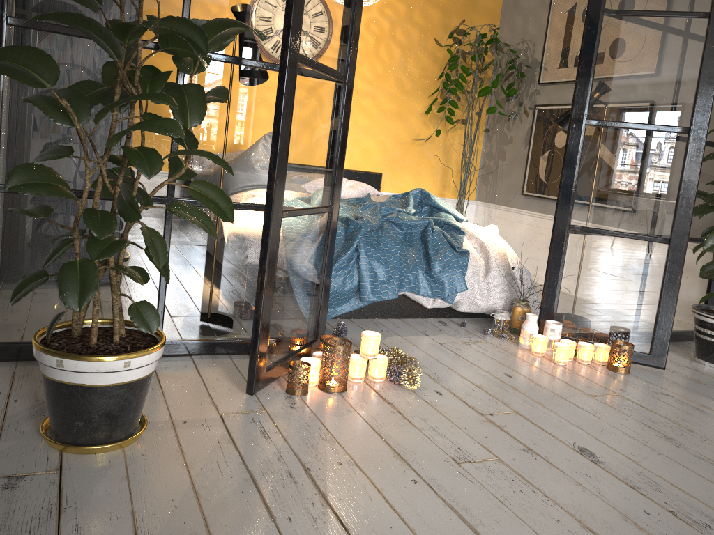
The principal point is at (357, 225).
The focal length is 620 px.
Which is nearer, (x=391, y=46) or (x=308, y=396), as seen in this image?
(x=308, y=396)

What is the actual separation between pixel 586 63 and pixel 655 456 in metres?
1.94

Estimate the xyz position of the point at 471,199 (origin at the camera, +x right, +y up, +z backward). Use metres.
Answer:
(1.16, 0.26, -6.23)

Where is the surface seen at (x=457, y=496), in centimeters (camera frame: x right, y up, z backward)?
(28, -75, -170)

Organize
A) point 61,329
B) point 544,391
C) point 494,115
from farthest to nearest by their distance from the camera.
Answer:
point 494,115
point 544,391
point 61,329

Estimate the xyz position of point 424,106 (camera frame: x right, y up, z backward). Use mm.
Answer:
(637, 1123, -5843)

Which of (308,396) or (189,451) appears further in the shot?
(308,396)

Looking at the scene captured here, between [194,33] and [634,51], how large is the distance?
2250 mm

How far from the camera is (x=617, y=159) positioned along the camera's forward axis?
3152 mm

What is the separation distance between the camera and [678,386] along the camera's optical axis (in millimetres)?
2912

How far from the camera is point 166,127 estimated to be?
150cm

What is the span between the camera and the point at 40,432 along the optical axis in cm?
173

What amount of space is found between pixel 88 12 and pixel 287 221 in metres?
1.03

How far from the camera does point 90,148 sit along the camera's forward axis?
228 centimetres

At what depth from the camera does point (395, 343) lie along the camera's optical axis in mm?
3063

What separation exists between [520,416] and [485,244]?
1540 mm

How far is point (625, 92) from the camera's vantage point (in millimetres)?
3121

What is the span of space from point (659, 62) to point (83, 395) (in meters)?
2.92

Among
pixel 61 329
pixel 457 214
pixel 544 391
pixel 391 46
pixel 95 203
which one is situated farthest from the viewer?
pixel 391 46

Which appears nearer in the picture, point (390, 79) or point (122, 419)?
point (122, 419)

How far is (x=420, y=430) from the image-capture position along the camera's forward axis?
2105mm

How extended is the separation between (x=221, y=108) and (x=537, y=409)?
172 cm

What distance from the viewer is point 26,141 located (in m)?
2.19
